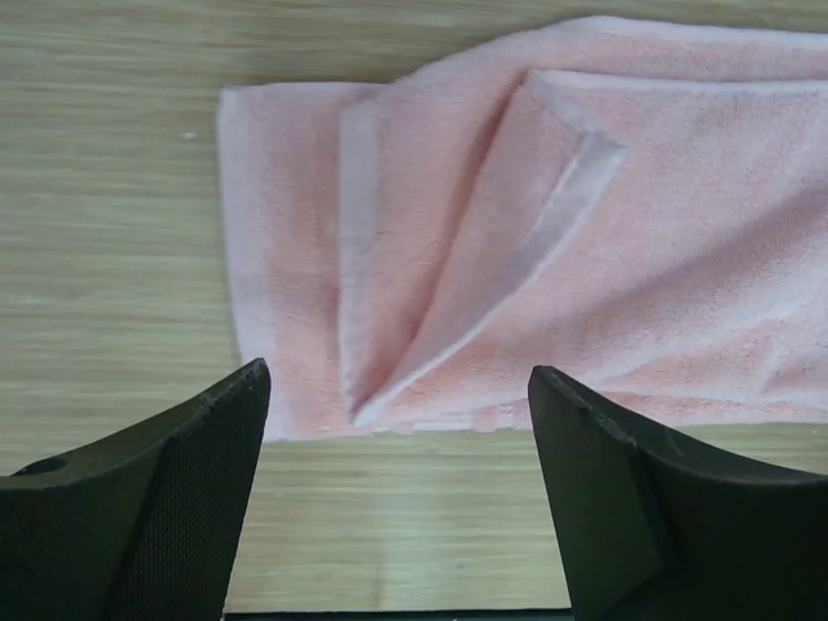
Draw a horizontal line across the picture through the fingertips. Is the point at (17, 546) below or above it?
In the picture, the point at (17, 546) is below the fingertips.
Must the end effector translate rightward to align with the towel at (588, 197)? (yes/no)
Yes.
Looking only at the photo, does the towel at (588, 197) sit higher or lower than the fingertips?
The towel at (588, 197) is higher in the photo.
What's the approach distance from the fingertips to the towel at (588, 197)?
That'd be 10.4 centimetres.
